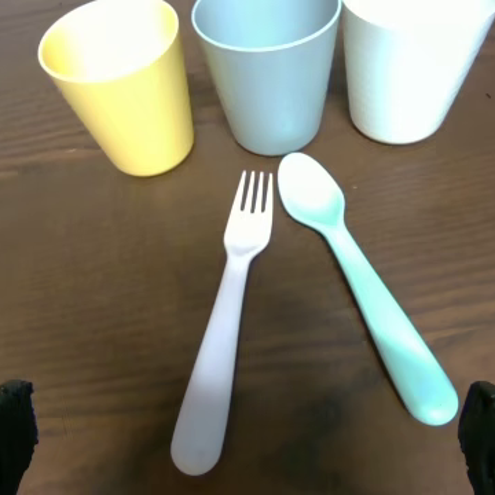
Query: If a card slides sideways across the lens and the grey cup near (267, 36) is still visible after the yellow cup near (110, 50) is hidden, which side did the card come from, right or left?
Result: left
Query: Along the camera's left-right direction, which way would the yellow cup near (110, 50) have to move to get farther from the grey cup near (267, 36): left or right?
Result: left
